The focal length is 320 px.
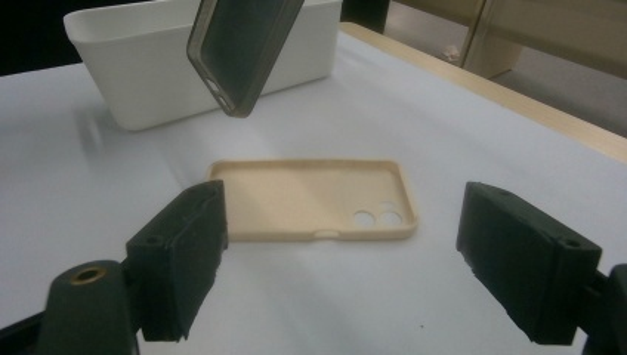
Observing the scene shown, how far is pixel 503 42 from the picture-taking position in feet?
5.80

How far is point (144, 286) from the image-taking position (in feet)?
0.21

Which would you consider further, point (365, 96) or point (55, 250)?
point (365, 96)

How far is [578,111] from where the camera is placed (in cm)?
165.7

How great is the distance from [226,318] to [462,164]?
23.8 cm

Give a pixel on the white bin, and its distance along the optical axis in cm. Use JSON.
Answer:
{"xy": [150, 67], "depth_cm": 29.0}

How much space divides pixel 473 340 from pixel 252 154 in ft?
0.74

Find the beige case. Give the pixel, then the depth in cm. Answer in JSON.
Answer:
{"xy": [311, 200], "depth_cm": 26.0}

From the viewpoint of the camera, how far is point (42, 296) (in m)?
0.20

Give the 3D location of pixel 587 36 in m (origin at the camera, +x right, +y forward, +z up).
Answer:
(1.077, 1.253, 0.553)

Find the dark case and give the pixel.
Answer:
(244, 51)

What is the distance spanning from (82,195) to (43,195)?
3.1cm

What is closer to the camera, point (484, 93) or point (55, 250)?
point (55, 250)

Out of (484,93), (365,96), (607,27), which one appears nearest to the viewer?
(365,96)

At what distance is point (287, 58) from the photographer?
0.36 meters

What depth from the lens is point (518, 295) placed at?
7.3cm

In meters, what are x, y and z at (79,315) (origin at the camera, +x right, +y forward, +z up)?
(-0.037, 0.051, -0.022)

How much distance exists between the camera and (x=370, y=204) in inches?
10.15

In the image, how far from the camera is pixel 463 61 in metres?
1.69

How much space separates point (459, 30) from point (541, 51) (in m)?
0.95
